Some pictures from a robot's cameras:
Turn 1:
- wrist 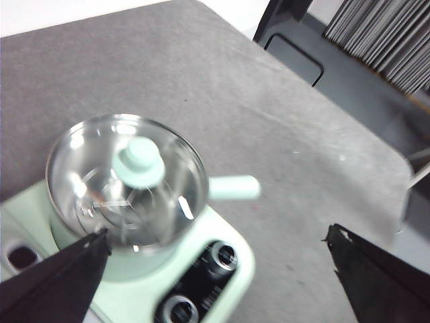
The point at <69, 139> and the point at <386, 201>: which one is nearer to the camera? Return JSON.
{"result": "point at <69, 139>"}
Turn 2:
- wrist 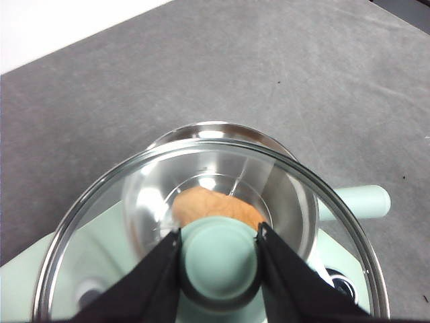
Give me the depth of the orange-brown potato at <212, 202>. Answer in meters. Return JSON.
{"result_m": 0.190}
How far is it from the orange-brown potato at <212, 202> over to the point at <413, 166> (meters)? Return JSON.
{"result_m": 0.402}
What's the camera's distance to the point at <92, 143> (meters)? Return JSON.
{"result_m": 0.419}
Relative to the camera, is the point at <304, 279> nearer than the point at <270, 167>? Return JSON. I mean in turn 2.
{"result": true}
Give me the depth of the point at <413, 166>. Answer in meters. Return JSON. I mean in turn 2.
{"result_m": 0.461}
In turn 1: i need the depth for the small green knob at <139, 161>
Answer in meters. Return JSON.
{"result_m": 0.278}
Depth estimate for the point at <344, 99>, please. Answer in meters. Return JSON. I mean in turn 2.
{"result_m": 0.521}
